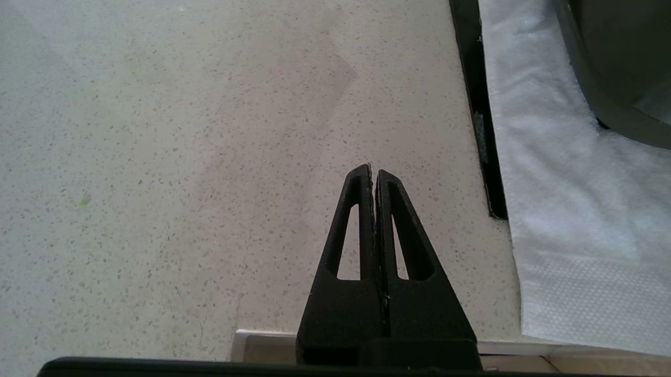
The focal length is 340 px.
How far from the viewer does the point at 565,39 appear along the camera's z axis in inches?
13.22

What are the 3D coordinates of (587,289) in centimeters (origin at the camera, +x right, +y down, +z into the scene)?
(20.4, 7.8, 27.3)

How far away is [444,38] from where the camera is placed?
41.8 centimetres

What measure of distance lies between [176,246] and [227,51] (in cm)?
25.3

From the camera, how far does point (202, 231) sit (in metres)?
0.297

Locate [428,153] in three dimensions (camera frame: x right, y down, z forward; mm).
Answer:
(90, -38, 333)

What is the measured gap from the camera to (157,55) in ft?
1.365

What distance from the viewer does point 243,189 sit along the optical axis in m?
0.316

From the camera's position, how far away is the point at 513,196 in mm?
311

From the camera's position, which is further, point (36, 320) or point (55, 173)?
point (55, 173)

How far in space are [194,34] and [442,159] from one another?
0.349 meters

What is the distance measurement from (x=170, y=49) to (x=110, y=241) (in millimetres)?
255

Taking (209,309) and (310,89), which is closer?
(209,309)

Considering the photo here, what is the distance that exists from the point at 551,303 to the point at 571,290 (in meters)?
0.021

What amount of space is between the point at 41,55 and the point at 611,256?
658mm

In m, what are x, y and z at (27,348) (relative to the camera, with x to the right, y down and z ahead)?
(-0.231, 0.117, 0.253)

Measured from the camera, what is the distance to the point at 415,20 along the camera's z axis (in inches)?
17.23

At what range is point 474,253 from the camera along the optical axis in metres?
0.284

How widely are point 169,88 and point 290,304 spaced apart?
284 mm

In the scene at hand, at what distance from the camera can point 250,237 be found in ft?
0.963
